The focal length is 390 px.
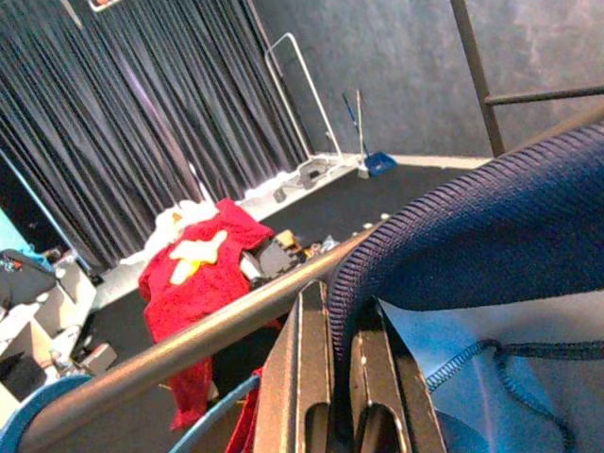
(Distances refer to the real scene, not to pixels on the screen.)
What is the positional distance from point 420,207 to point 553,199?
0.072ft

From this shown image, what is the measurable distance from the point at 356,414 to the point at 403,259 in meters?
0.031

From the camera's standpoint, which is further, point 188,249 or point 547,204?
point 188,249

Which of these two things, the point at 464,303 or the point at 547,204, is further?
the point at 464,303

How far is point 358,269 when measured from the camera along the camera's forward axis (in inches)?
3.04

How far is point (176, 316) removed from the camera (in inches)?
43.78

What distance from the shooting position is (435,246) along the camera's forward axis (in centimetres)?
7.4

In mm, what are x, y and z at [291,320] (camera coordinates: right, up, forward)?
(-3, -20, 79)

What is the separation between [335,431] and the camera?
7.4 cm

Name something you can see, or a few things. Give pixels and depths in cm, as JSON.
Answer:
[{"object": "navy cloth", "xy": [471, 216], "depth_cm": 6.8}]

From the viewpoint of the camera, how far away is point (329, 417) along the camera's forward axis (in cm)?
6.6

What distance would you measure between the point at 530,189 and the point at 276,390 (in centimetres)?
5.6

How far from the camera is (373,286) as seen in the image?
7.8 cm

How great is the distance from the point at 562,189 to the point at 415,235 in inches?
0.98

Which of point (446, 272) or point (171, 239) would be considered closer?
point (446, 272)

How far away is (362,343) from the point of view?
73 mm

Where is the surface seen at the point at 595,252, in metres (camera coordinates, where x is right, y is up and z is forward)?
(0.053, -0.005, 0.067)

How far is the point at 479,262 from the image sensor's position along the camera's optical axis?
0.077m
